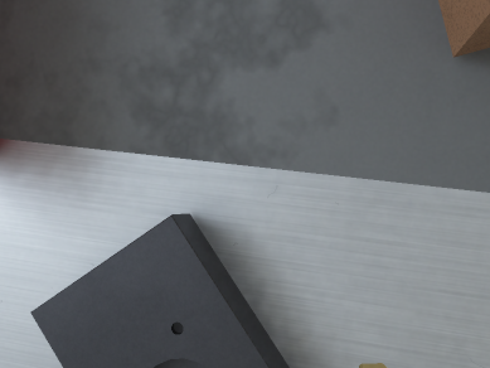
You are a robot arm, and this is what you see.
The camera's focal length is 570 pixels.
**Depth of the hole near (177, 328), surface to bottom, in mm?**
approximately 3 mm

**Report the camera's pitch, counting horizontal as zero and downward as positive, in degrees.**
approximately 81 deg

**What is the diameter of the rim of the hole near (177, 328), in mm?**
approximately 5 mm

